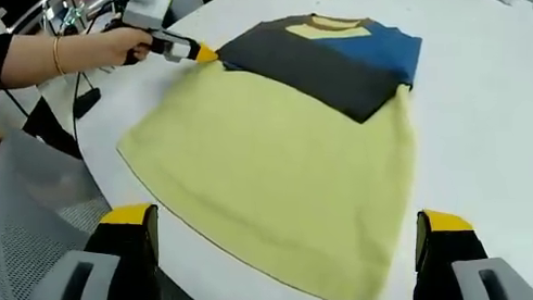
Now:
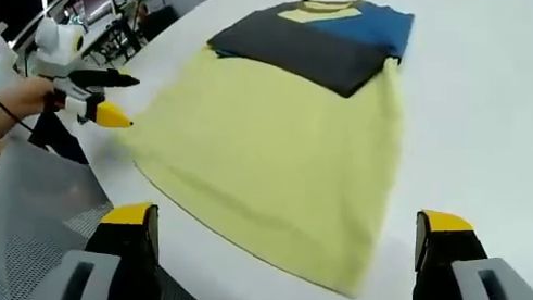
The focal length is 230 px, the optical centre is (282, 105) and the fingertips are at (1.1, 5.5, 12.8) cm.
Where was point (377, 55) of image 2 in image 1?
[389, 81]
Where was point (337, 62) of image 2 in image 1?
[349, 85]
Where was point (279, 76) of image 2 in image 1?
[289, 95]
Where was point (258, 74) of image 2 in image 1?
[267, 91]
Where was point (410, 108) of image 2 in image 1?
[421, 134]
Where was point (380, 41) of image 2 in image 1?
[391, 66]
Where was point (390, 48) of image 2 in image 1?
[402, 74]
